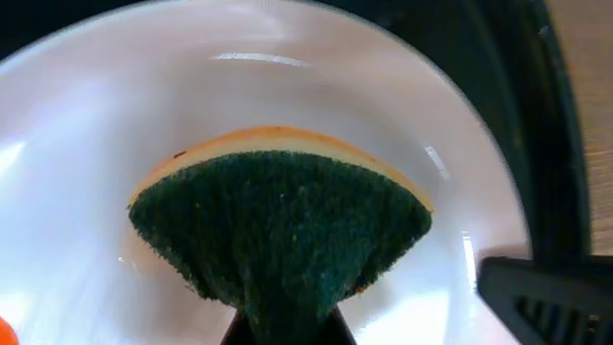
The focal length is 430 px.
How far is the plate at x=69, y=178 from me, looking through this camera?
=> About 10.6 cm.
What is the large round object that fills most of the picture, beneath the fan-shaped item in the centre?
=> It is a plate.
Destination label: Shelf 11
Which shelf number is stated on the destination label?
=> Shelf 11.
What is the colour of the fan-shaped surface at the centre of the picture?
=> It is dark green.
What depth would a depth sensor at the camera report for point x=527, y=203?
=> Around 20.9 cm.
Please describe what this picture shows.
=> The picture shows a close view of a dark green, fan-shaped item with a pale orange edge above a pale, glossy plate, with dark surroundings and part of a small orange object at the lower left.
